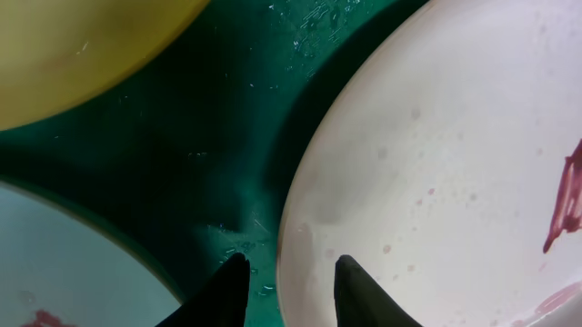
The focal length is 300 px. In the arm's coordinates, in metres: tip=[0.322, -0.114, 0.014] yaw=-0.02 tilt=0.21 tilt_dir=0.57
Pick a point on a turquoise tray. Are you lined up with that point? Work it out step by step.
Turquoise tray: pixel (218, 136)
Going straight down, the gripper lands at: (283, 245)
Offset right in the image ≈ -0.020 m
Offset up in the image ≈ 0.041 m
Image right, in the arm's axes = (cos(yaw), sin(yaw)) = (cos(-0.02), sin(-0.02)) = (1.000, -0.020)
Image up, in the arm's axes = (-sin(yaw), cos(yaw)) = (0.020, 1.000)
Move = offset right × image right + offset up × image up = -0.020 × (1.000, -0.020) + 0.041 × (0.020, 1.000) = (-0.019, 0.041) m
Target = tip + move = (0.322, -0.114) + (-0.019, 0.041) = (0.303, -0.073) m
Length of the move = √((-0.019)² + 0.041²) = 0.045 m
Lined up (within 0.02 m)? 0.045 ≥ 0.02, so no
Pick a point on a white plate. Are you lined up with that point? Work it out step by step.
White plate: pixel (436, 181)
Going straight down, the gripper lands at: (283, 245)
Offset right in the image ≈ 0.059 m
Offset up in the image ≈ 0.021 m
Image right, in the arm's axes = (cos(yaw), sin(yaw)) = (cos(-0.02), sin(-0.02)) = (1.000, -0.020)
Image up, in the arm's axes = (-sin(yaw), cos(yaw)) = (0.020, 1.000)
Move = offset right × image right + offset up × image up = 0.059 × (1.000, -0.020) + 0.021 × (0.020, 1.000) = (0.059, 0.020) m
Target = tip + move = (0.322, -0.114) + (0.059, 0.020) = (0.381, -0.094) m
Length of the move = √(0.059² + 0.020²) = 0.062 m
Lined up (within 0.02 m)? 0.062 ≥ 0.02, so no
